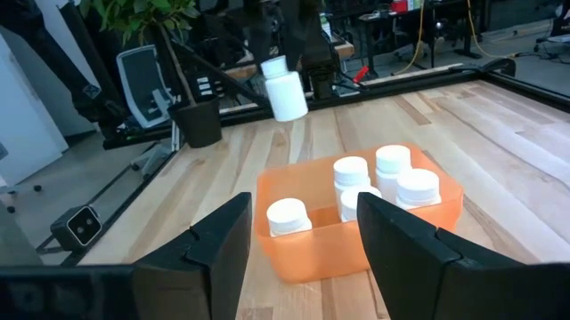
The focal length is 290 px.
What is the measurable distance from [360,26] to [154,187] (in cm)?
355.6

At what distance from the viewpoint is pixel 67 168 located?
3344 mm

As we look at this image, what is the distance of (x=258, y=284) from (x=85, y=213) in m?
0.283

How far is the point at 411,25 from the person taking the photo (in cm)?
342.9

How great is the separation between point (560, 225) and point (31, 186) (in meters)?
4.119

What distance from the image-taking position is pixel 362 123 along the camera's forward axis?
597mm

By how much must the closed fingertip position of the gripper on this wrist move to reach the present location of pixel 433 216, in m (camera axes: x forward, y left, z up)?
(0.138, -0.118, -0.031)

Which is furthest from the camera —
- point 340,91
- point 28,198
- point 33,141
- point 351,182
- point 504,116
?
point 33,141

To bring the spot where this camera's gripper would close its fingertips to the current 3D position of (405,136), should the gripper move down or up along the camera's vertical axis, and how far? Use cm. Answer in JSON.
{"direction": "up", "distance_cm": 5.8}

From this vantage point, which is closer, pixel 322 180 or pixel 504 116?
pixel 322 180

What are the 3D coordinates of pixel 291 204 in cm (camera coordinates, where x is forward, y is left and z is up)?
(27.0, -0.7, -4.2)

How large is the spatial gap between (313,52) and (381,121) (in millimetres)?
230

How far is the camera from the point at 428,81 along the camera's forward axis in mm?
703

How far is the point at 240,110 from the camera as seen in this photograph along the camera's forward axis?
79.8cm

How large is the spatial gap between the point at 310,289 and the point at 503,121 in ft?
1.437

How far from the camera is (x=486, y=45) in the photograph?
12.151 ft

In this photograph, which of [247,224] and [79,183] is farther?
[79,183]

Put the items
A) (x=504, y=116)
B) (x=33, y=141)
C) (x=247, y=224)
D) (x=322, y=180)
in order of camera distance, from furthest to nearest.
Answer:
(x=33, y=141) → (x=504, y=116) → (x=322, y=180) → (x=247, y=224)

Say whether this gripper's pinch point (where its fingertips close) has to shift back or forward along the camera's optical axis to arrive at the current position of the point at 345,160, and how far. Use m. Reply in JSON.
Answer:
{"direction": "forward", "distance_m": 0.161}

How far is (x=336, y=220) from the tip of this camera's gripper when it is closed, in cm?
25.1

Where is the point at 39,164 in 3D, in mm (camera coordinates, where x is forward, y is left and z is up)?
(3559, 3040, -60)

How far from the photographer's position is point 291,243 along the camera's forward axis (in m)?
0.246

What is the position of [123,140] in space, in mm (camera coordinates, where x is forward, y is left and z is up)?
(821, 459, 55)

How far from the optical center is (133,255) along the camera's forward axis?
37.0 centimetres

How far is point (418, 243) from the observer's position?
0.225ft

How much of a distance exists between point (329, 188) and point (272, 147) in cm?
24.0

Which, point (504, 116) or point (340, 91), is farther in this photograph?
point (340, 91)
